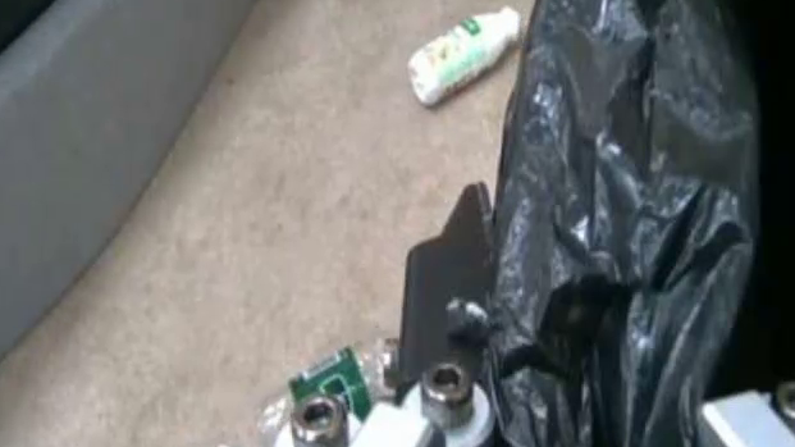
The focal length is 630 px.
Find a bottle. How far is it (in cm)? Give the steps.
Position in the image: (470, 48)
Opposite edges: (413, 86), (518, 18)
Apparent size = sqrt((518 - 413)**2 + (86 - 18)**2) = 125 px
Actual size ~ 14.1 cm
Distance from the camera = focal length * actual size / apparent size = 630 * 14.1 / 125 = 71.1 cm
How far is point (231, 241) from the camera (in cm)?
65.0
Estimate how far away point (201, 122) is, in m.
0.787
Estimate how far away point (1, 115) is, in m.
0.570
